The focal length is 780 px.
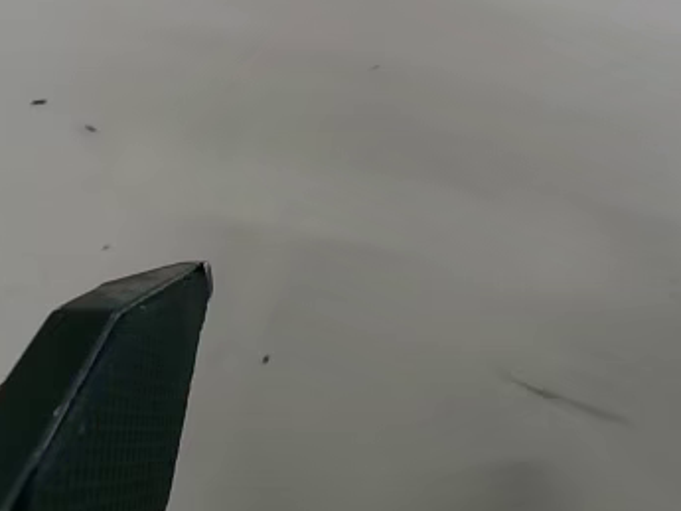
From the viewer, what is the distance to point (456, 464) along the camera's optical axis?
111 millimetres

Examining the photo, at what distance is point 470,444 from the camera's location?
11.3 cm

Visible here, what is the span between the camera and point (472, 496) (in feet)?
0.36

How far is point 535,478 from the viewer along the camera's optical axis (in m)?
0.11

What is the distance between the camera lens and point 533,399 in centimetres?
11.9

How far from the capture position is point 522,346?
0.411 ft

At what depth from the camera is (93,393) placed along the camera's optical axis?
6.9cm

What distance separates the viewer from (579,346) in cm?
12.4

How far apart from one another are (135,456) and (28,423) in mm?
15

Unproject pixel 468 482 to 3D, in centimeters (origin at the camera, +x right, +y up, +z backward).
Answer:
(1.8, -3.2, -10.9)

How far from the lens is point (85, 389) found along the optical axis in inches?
2.68

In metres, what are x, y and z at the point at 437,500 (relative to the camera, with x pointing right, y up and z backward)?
(0.013, -0.034, -0.107)

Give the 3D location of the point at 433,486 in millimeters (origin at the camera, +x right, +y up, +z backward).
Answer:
(13, -32, -108)
